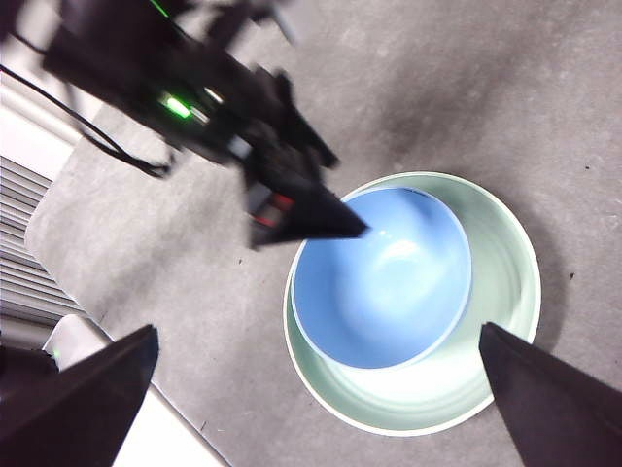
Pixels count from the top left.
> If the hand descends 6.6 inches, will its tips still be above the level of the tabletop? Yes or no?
yes
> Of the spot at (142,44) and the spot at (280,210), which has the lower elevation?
the spot at (280,210)
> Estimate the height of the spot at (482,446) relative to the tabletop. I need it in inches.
~0.0 inches
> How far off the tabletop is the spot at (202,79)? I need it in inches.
~8.1 inches
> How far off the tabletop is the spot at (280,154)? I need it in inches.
~5.8 inches
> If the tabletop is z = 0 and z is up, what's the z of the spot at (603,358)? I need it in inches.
~0.0 inches
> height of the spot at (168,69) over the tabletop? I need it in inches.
~8.6 inches
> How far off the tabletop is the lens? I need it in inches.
~12.9 inches
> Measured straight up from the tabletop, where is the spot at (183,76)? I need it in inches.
~8.4 inches
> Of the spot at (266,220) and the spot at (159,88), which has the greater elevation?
the spot at (159,88)
